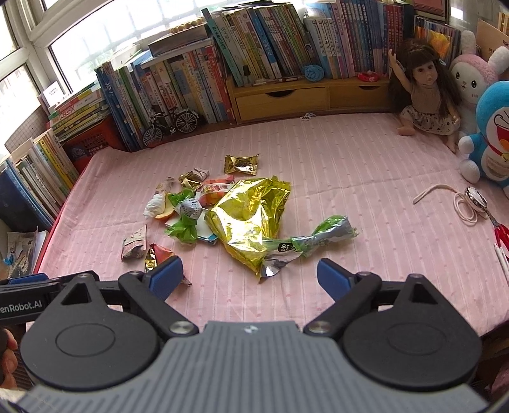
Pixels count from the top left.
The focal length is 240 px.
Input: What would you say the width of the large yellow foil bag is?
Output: 11.0 centimeters
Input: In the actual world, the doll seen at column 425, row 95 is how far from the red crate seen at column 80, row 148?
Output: 100.8 centimeters
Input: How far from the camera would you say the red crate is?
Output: 62.2 centimeters
